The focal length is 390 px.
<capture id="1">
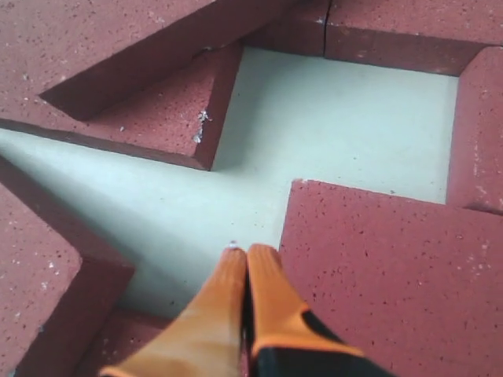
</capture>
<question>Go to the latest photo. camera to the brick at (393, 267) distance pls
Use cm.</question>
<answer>24.7</answer>
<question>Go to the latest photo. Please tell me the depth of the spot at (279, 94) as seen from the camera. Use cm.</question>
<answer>34.3</answer>
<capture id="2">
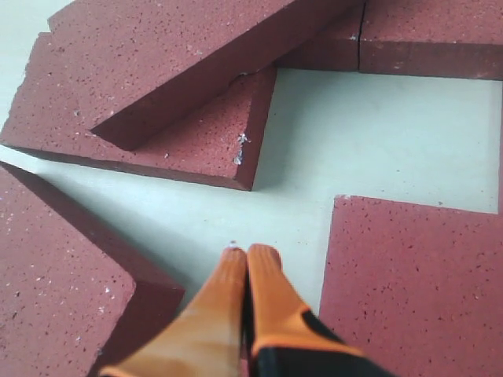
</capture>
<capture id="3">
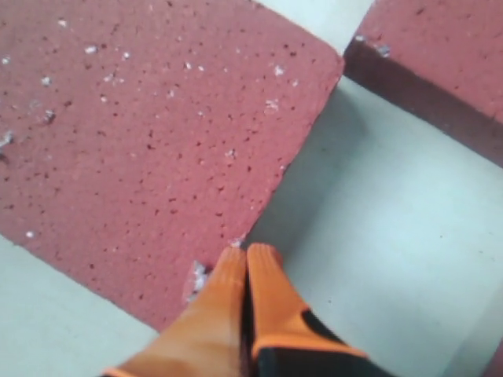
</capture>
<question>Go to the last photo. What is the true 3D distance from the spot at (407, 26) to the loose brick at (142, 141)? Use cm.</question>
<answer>9.7</answer>
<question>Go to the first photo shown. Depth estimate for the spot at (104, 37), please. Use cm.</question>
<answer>26.2</answer>
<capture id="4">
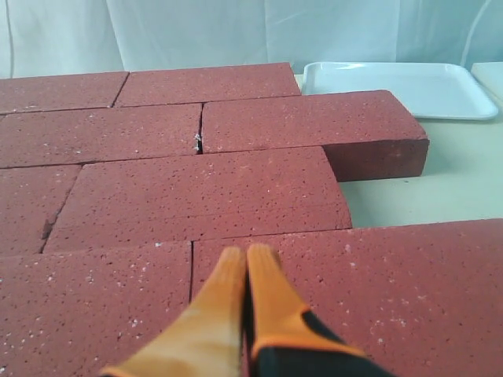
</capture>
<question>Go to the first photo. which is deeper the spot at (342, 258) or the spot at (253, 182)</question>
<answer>spot at (253, 182)</answer>
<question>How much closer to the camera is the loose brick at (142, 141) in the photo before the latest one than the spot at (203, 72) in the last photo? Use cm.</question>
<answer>42.2</answer>
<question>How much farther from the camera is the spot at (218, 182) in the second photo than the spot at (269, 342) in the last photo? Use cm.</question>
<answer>25.6</answer>
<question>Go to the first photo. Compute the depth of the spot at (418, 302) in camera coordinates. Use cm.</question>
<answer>24.0</answer>
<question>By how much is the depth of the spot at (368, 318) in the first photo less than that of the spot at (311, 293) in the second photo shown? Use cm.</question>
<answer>6.2</answer>
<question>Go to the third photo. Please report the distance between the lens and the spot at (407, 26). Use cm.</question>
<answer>12.7</answer>
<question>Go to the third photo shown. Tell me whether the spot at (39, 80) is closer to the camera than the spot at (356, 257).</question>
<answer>Yes</answer>
